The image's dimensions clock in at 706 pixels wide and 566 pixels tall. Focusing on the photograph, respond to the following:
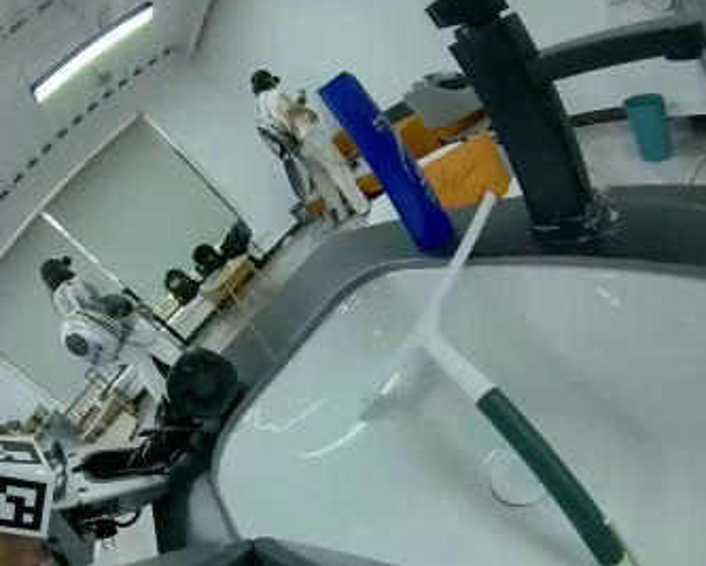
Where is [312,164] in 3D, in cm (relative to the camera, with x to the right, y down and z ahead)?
(-36.3, -120.7, 332.6)

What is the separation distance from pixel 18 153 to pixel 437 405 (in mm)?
4199

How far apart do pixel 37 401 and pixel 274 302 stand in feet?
14.37

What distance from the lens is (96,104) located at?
308.8 cm

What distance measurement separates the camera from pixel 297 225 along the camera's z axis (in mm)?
4784

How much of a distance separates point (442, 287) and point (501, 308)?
5.4cm

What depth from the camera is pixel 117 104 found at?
332.8 centimetres

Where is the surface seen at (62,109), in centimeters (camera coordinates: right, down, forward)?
(-280.7, -212.6, 249.6)

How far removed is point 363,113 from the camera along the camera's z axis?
0.30 metres

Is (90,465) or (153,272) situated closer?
(90,465)

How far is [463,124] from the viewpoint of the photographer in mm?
1980

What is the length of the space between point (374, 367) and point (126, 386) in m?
4.21

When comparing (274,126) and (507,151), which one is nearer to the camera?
(507,151)

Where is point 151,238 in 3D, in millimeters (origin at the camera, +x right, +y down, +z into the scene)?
(-2487, -700, 3650)

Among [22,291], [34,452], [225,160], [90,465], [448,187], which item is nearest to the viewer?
[34,452]

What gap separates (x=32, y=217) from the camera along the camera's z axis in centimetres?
271.1

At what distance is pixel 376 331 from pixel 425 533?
215mm

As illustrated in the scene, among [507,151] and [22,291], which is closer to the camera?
[507,151]

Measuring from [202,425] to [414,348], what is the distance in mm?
247

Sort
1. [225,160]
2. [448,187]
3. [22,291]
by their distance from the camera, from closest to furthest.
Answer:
[448,187]
[22,291]
[225,160]

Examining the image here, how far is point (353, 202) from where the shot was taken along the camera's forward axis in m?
3.44

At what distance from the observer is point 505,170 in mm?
1584

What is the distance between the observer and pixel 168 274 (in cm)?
373.8
